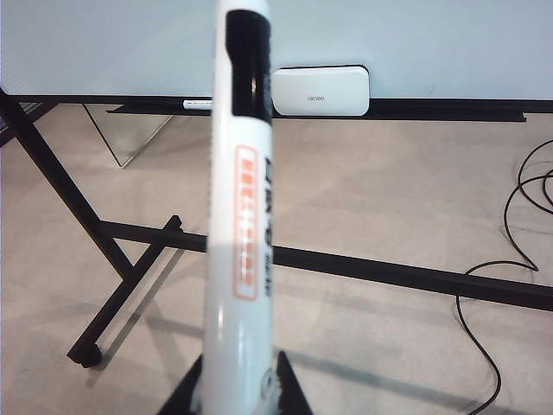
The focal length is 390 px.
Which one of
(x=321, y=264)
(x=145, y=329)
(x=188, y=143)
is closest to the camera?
(x=321, y=264)

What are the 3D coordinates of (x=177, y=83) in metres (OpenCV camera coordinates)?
(-0.160, -0.190, 0.609)

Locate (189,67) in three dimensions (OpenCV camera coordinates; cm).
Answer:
(-13.5, -20.4, 57.9)

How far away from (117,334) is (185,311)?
0.211m

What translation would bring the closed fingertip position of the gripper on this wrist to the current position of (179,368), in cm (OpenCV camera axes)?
(-26.3, 39.5, 95.5)

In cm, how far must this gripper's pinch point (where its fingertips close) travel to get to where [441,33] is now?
43.7

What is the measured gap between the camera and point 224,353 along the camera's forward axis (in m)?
0.080

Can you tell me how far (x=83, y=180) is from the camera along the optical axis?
1873 mm

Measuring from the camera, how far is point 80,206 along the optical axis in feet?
3.284

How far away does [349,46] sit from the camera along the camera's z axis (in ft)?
1.542

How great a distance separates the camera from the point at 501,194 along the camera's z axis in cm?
126.8

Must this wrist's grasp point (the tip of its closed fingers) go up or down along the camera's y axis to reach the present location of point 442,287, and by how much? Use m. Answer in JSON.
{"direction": "down", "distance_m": 0.107}

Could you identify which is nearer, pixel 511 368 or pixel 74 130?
pixel 511 368

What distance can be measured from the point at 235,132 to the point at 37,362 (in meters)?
1.372

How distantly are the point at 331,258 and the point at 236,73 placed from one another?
2.337 feet

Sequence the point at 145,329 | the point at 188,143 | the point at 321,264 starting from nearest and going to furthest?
the point at 321,264, the point at 145,329, the point at 188,143

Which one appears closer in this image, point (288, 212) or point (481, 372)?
point (481, 372)

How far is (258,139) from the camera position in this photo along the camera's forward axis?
91 mm

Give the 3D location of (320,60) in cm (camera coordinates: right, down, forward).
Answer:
(5.0, -18.3, 49.6)

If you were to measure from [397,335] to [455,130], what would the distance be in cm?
93.4

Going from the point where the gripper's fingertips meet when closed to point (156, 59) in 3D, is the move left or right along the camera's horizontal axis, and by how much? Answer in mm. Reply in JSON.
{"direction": "left", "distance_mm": 178}

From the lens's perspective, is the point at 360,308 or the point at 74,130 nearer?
the point at 360,308

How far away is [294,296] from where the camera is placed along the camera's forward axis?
1.144 meters

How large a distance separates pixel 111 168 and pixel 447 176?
1.494 metres

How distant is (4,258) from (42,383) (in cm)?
70.2

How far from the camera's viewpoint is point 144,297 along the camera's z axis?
1260mm

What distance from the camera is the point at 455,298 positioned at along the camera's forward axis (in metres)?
1.033
